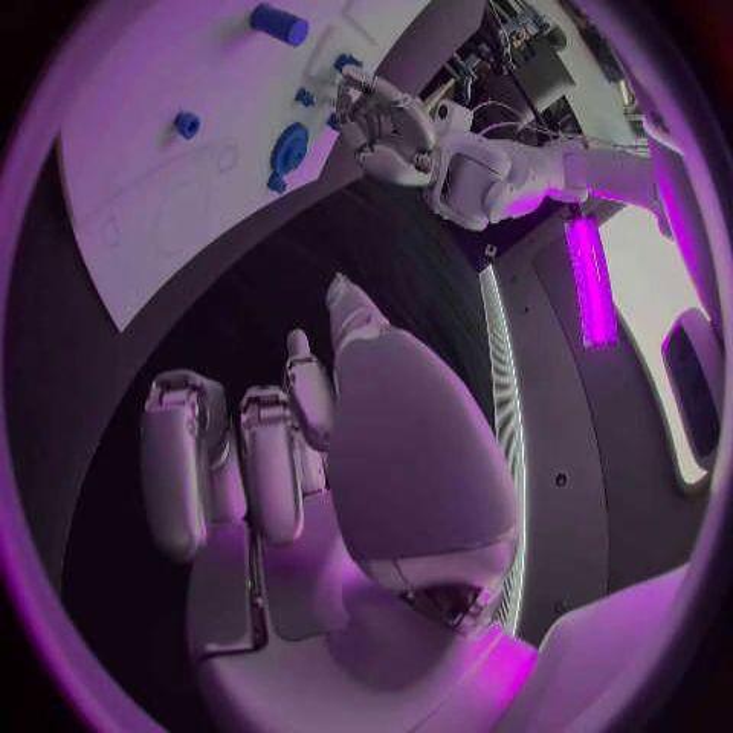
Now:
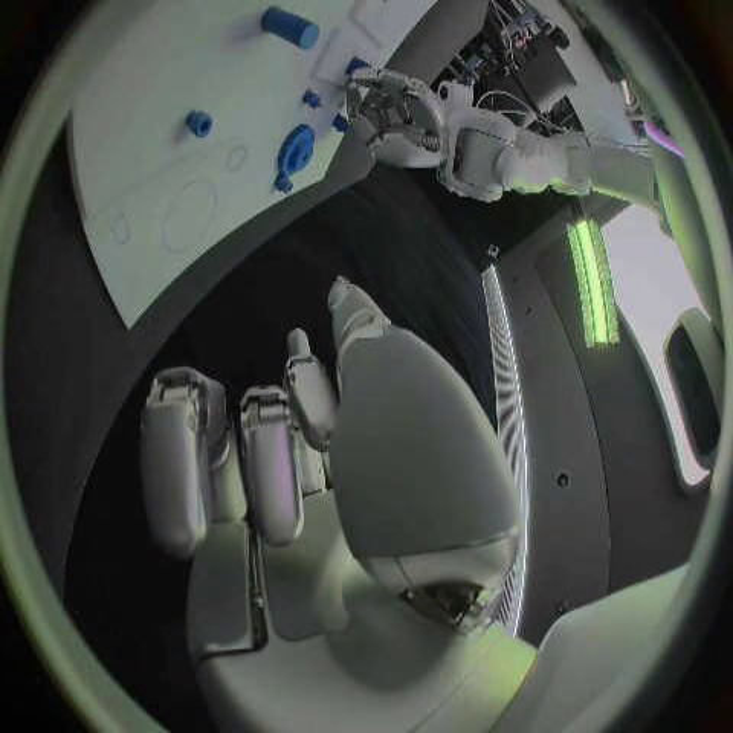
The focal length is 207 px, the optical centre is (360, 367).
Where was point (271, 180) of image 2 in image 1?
[264, 180]
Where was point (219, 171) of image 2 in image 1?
[210, 172]
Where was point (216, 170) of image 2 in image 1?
[207, 171]
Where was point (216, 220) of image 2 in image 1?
[208, 221]
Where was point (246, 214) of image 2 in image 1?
[239, 215]
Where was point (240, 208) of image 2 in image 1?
[233, 209]
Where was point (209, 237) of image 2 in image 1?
[202, 238]
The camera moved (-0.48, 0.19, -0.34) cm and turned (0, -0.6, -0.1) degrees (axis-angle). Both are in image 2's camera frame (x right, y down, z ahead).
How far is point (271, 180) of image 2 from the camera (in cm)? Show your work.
Match in image 1: (264, 180)
Lens distortion: too large to triangulate
Depth by eye ≈ 21.3 cm
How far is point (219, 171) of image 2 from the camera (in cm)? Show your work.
Match in image 1: (210, 172)
Lens distortion: too large to triangulate
Depth by eye ≈ 12.8 cm
